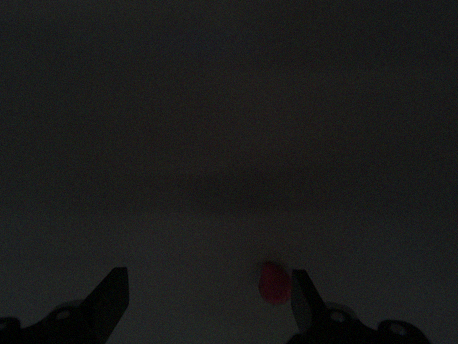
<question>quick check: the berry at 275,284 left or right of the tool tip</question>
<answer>Right</answer>
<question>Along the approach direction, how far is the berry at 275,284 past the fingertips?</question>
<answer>7.6 cm</answer>
